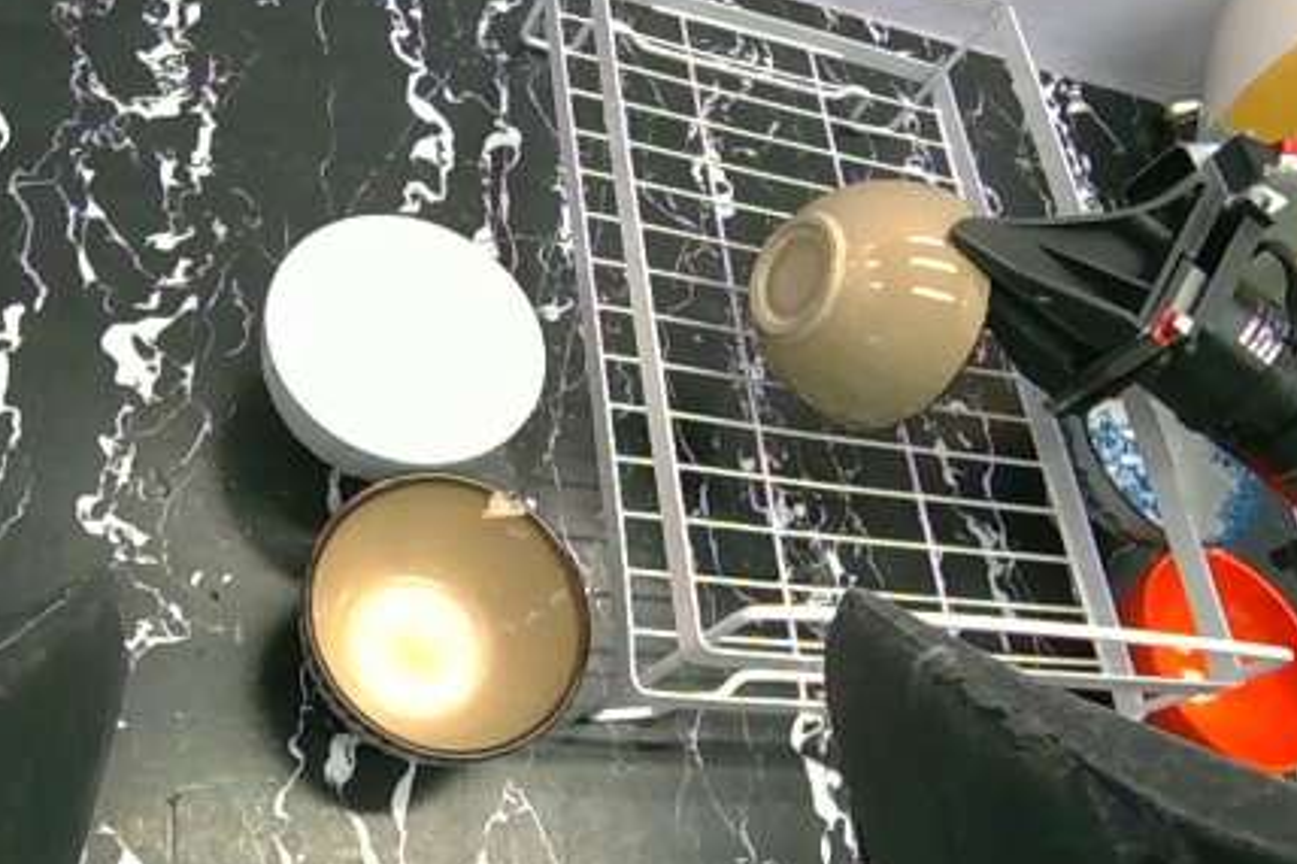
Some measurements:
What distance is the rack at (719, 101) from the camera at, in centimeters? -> 71.2 centimeters
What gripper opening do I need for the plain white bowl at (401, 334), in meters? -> 0.117 meters
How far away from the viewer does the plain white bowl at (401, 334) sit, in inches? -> 19.1 inches
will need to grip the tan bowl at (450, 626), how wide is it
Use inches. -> 4.3 inches
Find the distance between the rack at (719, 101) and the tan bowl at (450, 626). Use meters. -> 0.391 meters
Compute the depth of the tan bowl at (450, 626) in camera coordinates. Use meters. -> 0.488 meters
